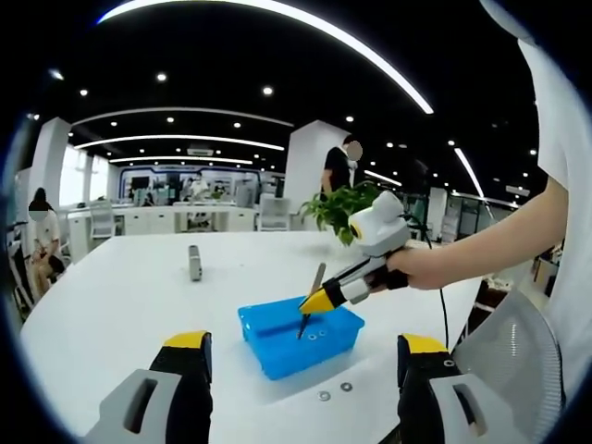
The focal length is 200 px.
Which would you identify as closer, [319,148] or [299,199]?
[319,148]

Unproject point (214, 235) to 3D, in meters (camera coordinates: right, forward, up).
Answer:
(-0.502, 0.969, 0.033)

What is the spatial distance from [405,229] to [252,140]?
5326 millimetres

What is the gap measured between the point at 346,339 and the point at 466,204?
609.9 centimetres

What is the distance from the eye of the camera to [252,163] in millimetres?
4996

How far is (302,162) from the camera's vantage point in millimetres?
3549

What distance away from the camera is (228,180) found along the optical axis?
4825mm

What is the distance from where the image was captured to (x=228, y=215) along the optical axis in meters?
2.657

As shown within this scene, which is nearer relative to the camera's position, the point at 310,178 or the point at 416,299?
the point at 416,299

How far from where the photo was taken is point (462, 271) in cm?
18.3

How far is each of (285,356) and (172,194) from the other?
5645 mm

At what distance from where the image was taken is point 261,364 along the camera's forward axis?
0.228 metres

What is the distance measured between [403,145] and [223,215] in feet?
12.970

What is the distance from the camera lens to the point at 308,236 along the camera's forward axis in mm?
1220

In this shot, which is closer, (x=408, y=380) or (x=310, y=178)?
(x=408, y=380)

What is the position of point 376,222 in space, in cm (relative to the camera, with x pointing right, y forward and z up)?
(9.0, 24.0, 2.5)

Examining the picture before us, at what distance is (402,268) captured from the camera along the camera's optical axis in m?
0.228
